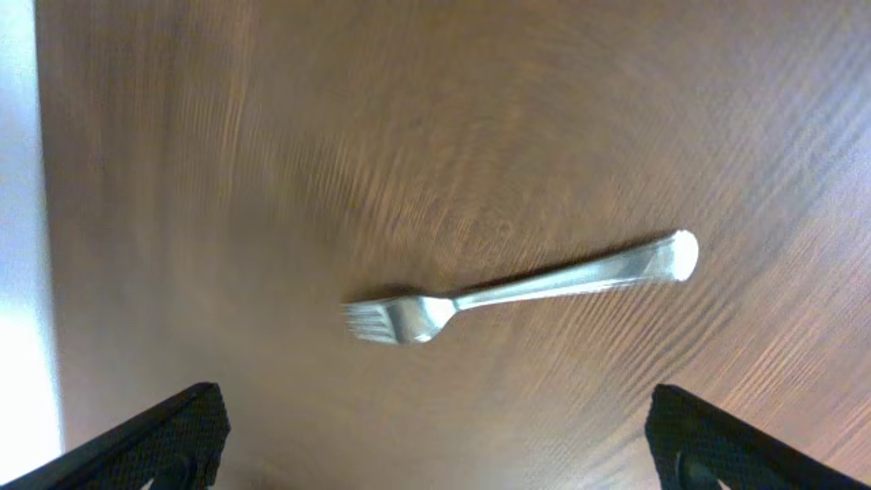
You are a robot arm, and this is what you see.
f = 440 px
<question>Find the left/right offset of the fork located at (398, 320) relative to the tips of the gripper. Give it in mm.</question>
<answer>Left: 20 mm.</answer>
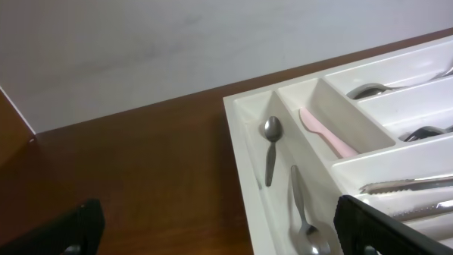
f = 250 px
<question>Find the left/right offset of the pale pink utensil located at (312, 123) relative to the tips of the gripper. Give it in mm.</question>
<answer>Right: 144 mm.</answer>
